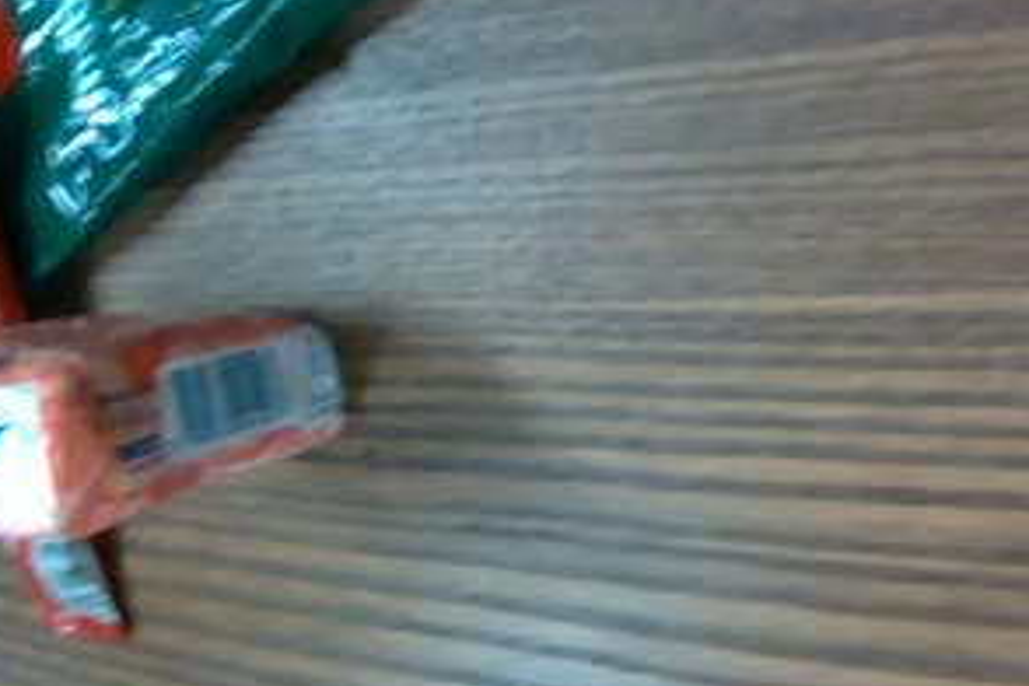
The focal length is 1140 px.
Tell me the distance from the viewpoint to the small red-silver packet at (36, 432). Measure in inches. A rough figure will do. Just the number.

7

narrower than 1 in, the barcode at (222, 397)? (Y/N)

Y

